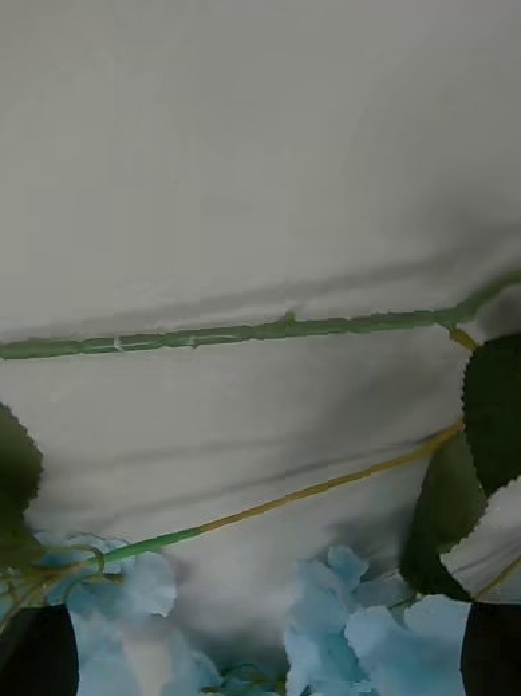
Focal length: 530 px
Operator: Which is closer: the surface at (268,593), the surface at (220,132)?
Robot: The surface at (220,132)
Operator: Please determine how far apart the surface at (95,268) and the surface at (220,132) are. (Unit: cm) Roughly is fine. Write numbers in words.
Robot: Six centimetres
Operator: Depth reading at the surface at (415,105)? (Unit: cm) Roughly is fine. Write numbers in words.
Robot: Sixteen centimetres
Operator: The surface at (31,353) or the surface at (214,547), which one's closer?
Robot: The surface at (31,353)
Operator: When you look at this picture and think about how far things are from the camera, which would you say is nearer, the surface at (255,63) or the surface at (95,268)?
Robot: The surface at (255,63)
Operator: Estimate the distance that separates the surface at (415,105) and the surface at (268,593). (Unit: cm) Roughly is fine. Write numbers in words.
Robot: Twenty-four centimetres
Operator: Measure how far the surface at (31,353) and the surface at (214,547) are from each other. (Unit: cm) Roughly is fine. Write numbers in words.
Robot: Thirteen centimetres
